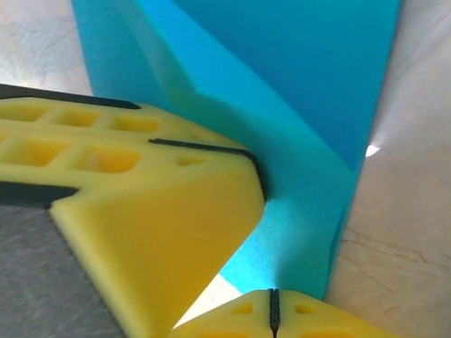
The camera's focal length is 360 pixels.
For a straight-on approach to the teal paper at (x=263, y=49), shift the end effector 0.1 inches to the left and 2.5 inches up.
